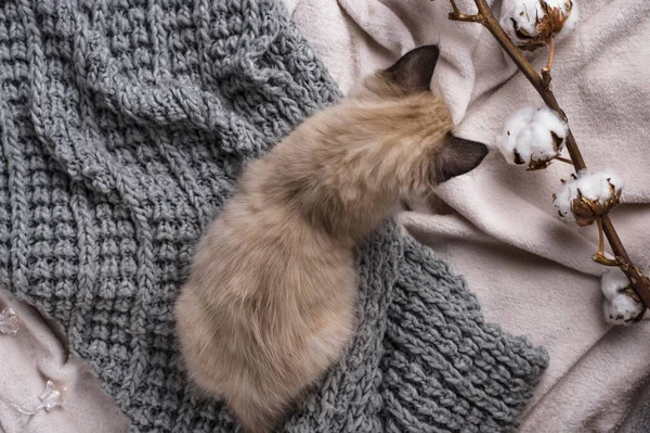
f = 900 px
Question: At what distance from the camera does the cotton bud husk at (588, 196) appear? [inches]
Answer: About 22.5 in

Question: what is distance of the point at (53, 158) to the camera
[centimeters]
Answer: About 61.1 cm

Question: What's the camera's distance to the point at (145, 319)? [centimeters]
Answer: About 60.9 cm

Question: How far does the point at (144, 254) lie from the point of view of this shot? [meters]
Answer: About 0.606 m

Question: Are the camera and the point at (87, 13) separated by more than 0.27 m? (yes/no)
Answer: Yes

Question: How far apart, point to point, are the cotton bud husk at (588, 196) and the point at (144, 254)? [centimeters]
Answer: About 29.3 cm

